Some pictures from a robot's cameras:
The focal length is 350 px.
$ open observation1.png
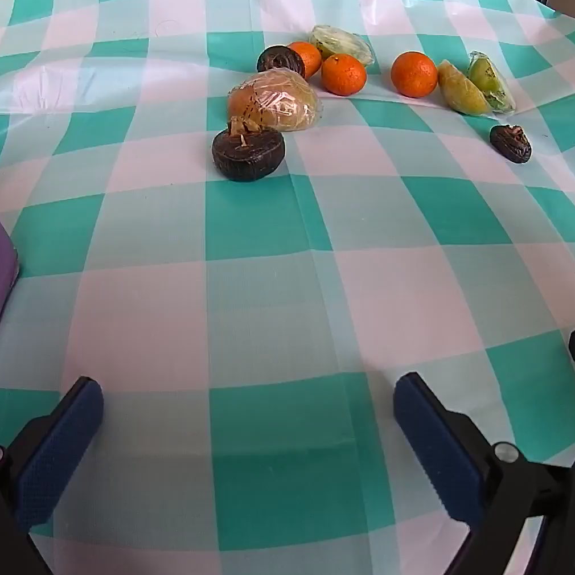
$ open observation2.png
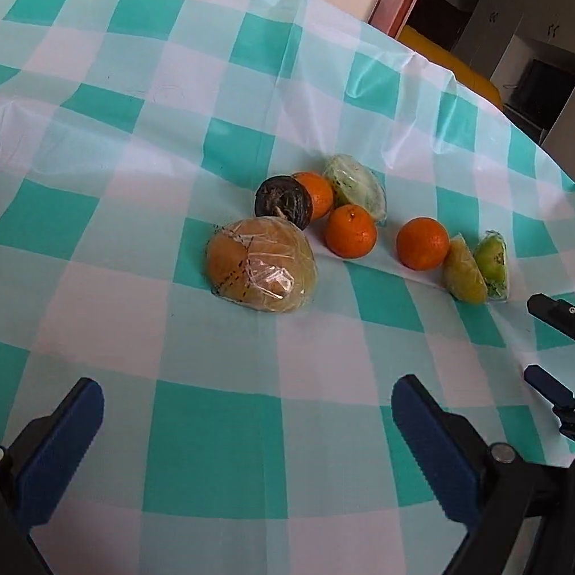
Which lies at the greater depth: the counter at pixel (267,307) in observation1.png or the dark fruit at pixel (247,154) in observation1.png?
dark fruit
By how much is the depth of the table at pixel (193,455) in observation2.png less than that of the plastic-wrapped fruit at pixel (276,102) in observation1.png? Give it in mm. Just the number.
76
